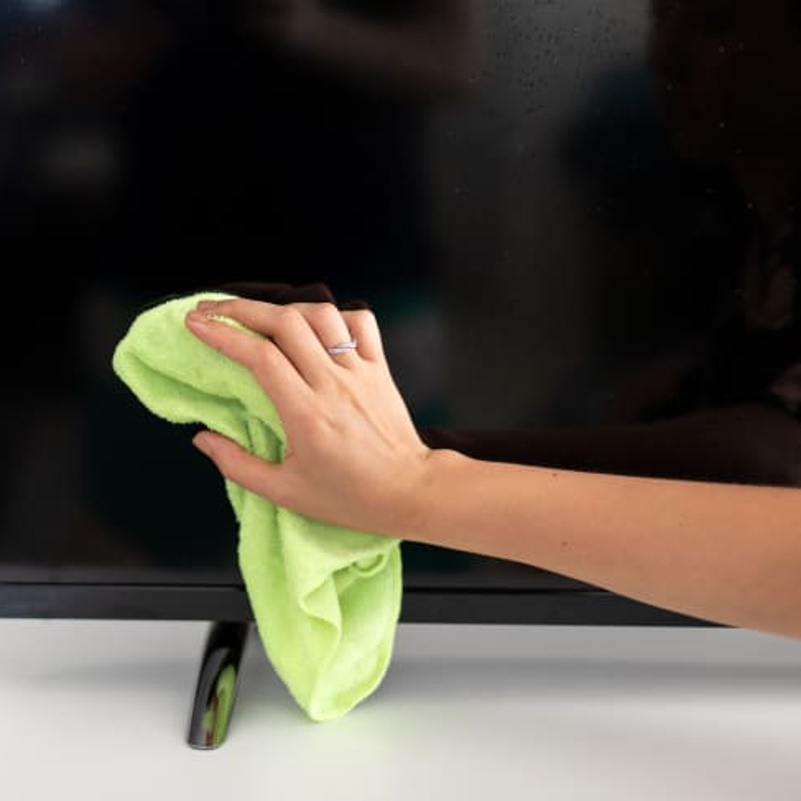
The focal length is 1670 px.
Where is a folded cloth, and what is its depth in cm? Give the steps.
Pixel: (275, 543)
Edge pixels: (153, 306), (370, 691)
Apparent span = sqrt((370 - 153)^2 + (691 - 306)^2) = 442 px
Physical span: about 26.4 cm
Distance = focal length * physical span / apparent span = 1670 * 26.4 / 442 = 99.7 cm
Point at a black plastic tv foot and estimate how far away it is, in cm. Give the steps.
Pixel: (217, 685)
Edge pixels: (203, 749), (231, 622)
Apparent span = sqrt((231 - 203)^2 + (749 - 622)^2) = 130 px
Physical span: about 8.2 cm
Distance = focal length * physical span / apparent span = 1670 * 8.2 / 130 = 105.3 cm
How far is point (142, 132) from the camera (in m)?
1.040
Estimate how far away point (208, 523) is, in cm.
108.6
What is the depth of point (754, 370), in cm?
106.5
